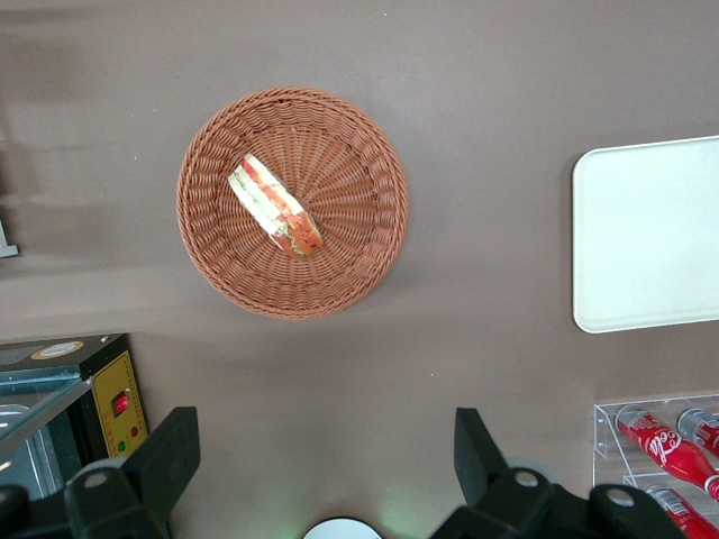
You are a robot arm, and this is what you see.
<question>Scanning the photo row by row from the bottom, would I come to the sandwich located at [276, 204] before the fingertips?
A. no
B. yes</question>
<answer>A</answer>
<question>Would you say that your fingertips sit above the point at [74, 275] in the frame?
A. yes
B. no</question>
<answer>B</answer>
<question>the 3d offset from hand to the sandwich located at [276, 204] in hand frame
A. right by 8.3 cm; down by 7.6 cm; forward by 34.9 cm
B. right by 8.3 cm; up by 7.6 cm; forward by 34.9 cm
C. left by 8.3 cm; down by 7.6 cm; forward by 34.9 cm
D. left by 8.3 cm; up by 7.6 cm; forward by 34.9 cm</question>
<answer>D</answer>
